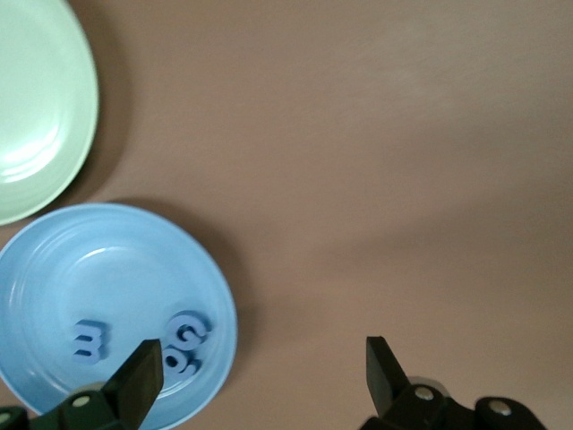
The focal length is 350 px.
> What's the length of the vector from the letters located at 184,343 to the blue plate located at 54,260? (Unit: cm) Round it. Leave out the unit.
13
> Q: distance between pixel 476,413 and pixel 209,19? (Unit: cm) Round it. Leave out the unit.
28
> In this picture, how far from the camera is the blue plate located at 54,260? (Unit: cm) Round it. Leave out the unit.
28
> Is the distance from the camera to pixel 477,408 greater than the distance to the letters located at 184,343?
No.
> Given 6 centimetres, is pixel 476,413 nearer the camera than that?
No.
> Say the depth of pixel 72,374. (Unit: cm) Round it. Leave out the unit.
30
> Compute the depth of pixel 543,153 in camera coordinates. (Unit: cm) Round it. Leave out the unit.
28
